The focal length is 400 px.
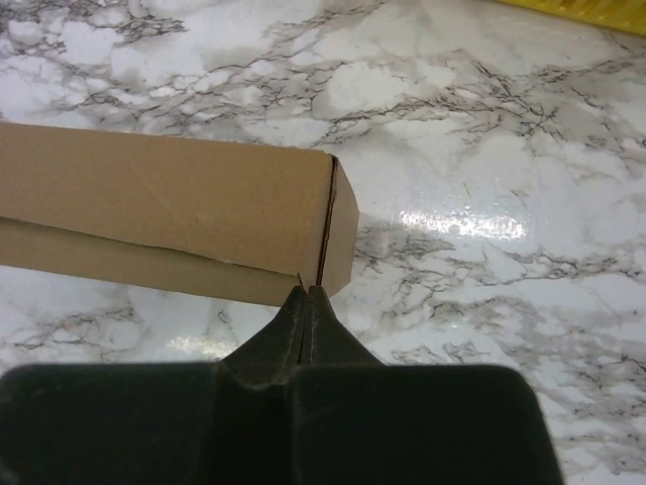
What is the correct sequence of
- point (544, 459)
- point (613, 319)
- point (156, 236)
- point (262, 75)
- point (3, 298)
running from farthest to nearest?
point (3, 298)
point (262, 75)
point (613, 319)
point (156, 236)
point (544, 459)

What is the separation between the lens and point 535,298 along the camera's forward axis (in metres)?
0.313

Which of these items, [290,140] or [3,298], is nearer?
[290,140]

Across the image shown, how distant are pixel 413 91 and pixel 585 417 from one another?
0.294 metres

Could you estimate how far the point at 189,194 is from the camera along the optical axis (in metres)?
0.155

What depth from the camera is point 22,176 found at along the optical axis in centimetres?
16.5

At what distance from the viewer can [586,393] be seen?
305 mm

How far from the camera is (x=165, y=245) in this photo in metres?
0.148

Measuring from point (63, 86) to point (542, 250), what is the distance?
456mm

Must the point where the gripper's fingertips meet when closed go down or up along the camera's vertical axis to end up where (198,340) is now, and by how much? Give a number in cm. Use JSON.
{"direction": "down", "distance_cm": 6.4}

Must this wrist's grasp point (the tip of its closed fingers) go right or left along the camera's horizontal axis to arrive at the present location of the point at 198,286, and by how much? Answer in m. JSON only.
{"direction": "left", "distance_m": 0.044}

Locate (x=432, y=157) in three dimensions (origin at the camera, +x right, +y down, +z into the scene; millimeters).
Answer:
(88, -72, 327)

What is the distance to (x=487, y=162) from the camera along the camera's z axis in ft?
1.055

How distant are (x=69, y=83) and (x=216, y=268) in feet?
1.121

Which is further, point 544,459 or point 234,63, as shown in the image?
point 234,63

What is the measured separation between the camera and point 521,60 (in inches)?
12.63

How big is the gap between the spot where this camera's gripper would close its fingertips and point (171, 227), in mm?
59

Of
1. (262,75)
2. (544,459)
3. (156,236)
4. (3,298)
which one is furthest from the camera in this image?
(3,298)

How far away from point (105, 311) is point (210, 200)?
0.891 ft

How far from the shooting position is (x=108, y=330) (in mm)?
360

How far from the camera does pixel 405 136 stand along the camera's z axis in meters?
0.331

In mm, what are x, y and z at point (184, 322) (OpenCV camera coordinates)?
(-125, 69, 350)

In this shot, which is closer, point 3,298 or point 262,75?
point 262,75

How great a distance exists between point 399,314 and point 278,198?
0.205 m

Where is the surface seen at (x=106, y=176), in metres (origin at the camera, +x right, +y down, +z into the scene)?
(-0.090, -0.028, 0.161)

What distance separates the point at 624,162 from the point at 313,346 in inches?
13.16

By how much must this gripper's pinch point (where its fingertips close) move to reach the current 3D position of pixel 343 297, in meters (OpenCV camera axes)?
(0.021, 0.025, 0.184)
